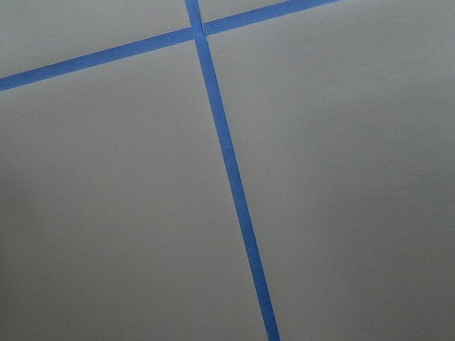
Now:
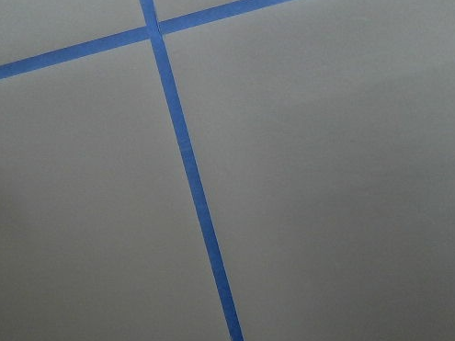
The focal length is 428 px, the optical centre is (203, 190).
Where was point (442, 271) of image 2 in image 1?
out of view
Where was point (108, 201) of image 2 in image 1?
[150, 197]
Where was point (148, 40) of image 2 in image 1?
[192, 41]
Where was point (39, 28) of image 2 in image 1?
[87, 29]
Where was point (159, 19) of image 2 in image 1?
[204, 20]
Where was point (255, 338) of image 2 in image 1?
[290, 334]
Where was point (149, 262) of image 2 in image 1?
[188, 256]
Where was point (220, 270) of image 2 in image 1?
[257, 266]
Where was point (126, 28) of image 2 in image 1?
[171, 28]
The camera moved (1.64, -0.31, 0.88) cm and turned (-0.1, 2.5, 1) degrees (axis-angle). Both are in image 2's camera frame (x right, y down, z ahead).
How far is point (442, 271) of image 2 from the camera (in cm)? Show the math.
Same point in image 1: out of view, so can't triangulate
Estimated depth ≈ 34.2 cm
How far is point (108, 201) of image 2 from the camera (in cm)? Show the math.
Same point in image 1: (150, 197)
Lens distortion: small
With the camera's turn undone = (150, 197) rotated by (0.1, -2.5, -1) degrees = (131, 197)
Parallax in x = 131 - 108 = 23 px
Pixels from centre = 131 - 203 = -72 px
Depth = (focal length · move right - pixels from centre · move ahead) / parallax = (428 · 1.64 - (-72) · 0.88) / 23 = (701.92 - (-63.36)) / 23 = 765.28 / 23 = 33.3 cm
